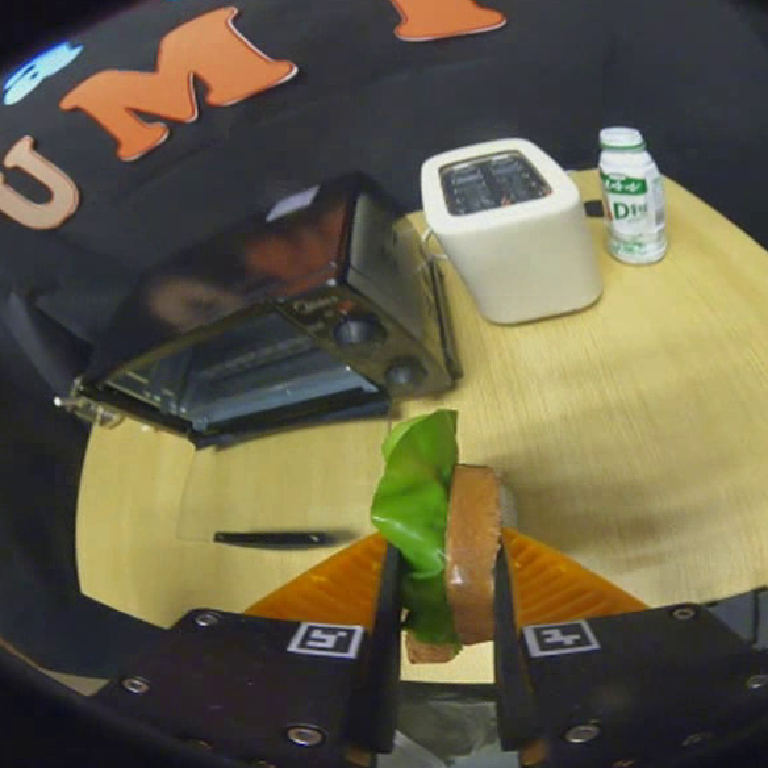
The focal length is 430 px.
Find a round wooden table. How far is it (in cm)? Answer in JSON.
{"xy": [709, 421], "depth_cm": 29.5}
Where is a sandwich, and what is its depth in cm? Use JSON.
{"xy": [475, 547], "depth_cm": 11.1}
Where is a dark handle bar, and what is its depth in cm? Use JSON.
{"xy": [279, 537], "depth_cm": 37.6}
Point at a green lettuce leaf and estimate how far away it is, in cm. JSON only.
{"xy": [418, 489], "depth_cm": 12.7}
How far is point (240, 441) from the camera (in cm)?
47.9
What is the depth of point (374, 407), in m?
0.40
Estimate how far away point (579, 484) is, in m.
0.31
